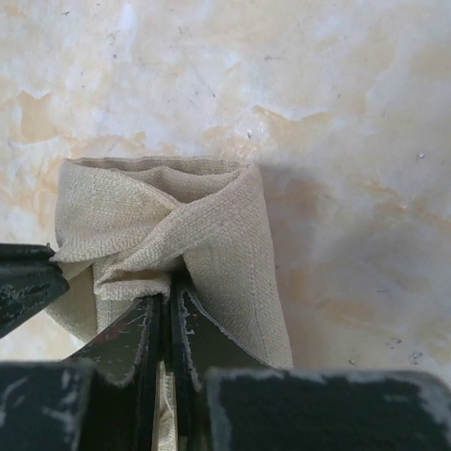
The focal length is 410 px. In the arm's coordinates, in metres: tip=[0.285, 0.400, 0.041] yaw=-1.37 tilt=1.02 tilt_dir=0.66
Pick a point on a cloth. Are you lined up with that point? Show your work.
Cloth: at (155, 213)
Going straight down, the gripper lands at: (168, 284)
Offset right in the picture ≈ 0.012 m (as if seen from straight overhead; perspective puts the point's pixel left of the landing spot)
Offset up in the picture ≈ 0.025 m
Picture right, in the arm's axes = (cos(yaw), sin(yaw)) = (cos(-1.37), sin(-1.37)) = (0.199, -0.980)
Picture up, in the arm's axes = (-sin(yaw), cos(yaw)) = (0.980, 0.199)
Move = offset right · picture right + offset up · picture up = 0.012 · (0.199, -0.980) + 0.025 · (0.980, 0.199) = (0.027, -0.007) m
Goal = tip + move = (0.285, 0.400) + (0.027, -0.007) = (0.312, 0.393) m
Length of the move = √(0.027² + (-0.007)²) = 0.028 m
Lined up (within 0.02 m)? 0.028 ≥ 0.02, so no
